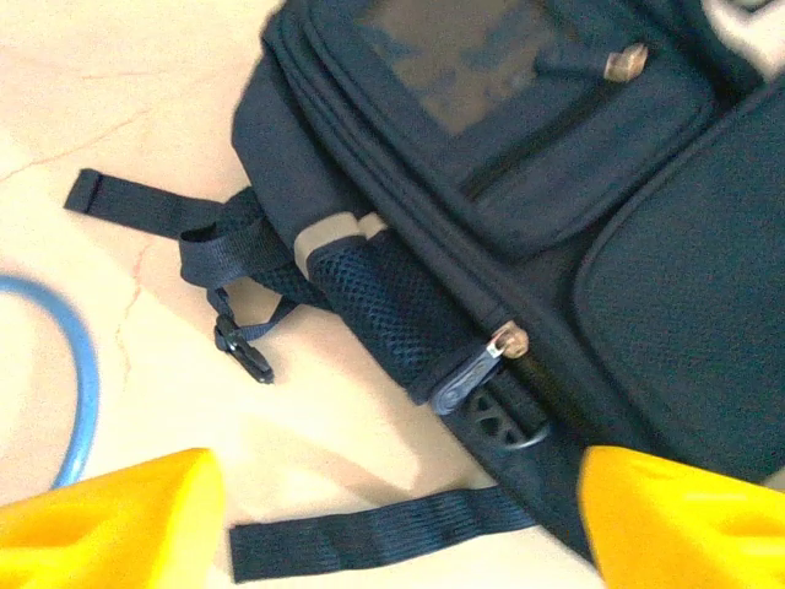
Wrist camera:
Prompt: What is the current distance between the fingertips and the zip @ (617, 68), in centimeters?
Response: Roughly 20.1 cm.

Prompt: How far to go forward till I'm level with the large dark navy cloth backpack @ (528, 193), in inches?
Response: Around 5.1 in to go.

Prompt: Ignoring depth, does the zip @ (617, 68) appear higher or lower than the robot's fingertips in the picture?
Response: The zip @ (617, 68) is higher in the picture.

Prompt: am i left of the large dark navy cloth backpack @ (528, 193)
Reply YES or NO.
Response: YES

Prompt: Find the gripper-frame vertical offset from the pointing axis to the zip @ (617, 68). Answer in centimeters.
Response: The up/down move of the end effector in its own frame that lines it up with the zip @ (617, 68) is 7.0 cm up.

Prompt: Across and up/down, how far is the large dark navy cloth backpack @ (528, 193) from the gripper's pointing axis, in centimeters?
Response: You'd move 5.3 cm to the right and 2.3 cm up.

